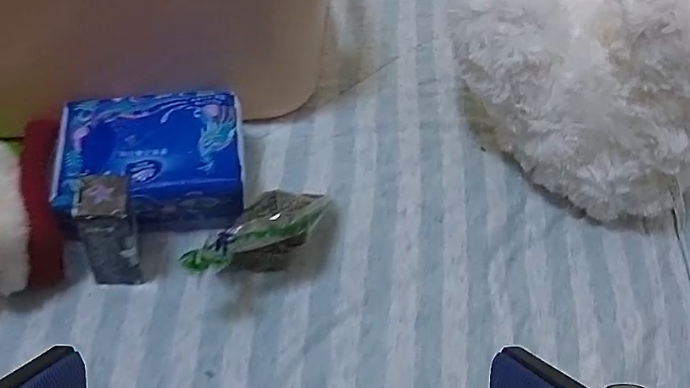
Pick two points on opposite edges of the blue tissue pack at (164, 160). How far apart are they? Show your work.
Actual span ≈ 9.4 cm
Endpoints: (54, 160), (242, 160)
Apparent span = 242 − 54 = 188 px
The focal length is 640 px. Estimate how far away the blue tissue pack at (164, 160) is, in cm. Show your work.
Distance from the camera = focal length × actual span / apparent span = 640 × 9.4 / 188 = 32.0 cm
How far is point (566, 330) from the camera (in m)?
0.284
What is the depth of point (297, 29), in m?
0.324
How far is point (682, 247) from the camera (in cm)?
31.8
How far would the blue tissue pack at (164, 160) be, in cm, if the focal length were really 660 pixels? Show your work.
Distance from the camera = focal length × actual span / apparent span = 660 × 9.4 / 188 = 33.0 cm
